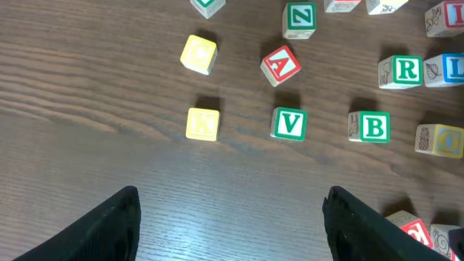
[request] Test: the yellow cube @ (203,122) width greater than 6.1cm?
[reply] no
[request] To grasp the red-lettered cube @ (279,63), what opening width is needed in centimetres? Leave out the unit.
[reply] 3
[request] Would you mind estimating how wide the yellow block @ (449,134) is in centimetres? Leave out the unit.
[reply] 3
